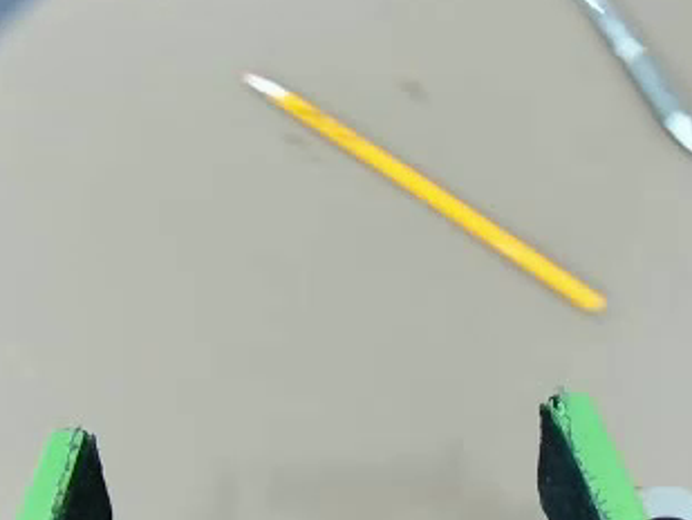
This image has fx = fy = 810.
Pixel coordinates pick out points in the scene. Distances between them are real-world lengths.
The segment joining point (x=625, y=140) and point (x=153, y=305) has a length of 23 cm.
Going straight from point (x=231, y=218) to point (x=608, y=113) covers 18 cm.
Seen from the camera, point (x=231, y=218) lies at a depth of 37 cm.
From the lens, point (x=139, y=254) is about 38 cm away.
